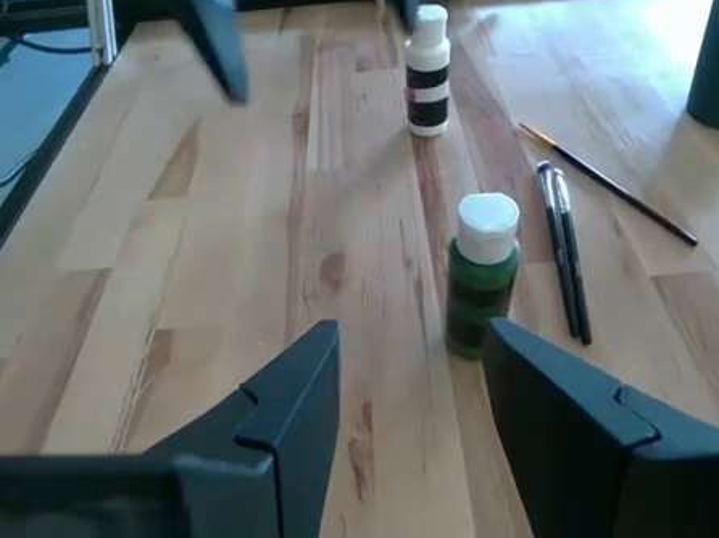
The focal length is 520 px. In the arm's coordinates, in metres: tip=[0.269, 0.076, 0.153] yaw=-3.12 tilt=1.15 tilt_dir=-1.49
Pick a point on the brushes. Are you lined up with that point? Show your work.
Brushes: at (563, 256)
Spot straight below the gripper: below the image
Offset right in the image ≈ 0.092 m
Offset up in the image ≈ 0.168 m
Image right, in the arm's axes = (cos(yaw), sin(yaw)) = (cos(-3.12), sin(-3.12)) = (-1.000, -0.022)
Image up, in the arm's axes = (-sin(yaw), cos(yaw)) = (0.022, -1.000)
Move = offset right · image right + offset up · image up = 0.092 · (-1.000, -0.022) + 0.168 · (0.022, -1.000) = (-0.088, -0.170) m
Target = tip + move = (0.269, 0.076) + (-0.088, -0.170) = (0.181, -0.094) m
Length of the move = √((-0.088)² + (-0.170)²) = 0.191 m
Lined up (within 0.02 m)? 0.191 ≥ 0.02, so no
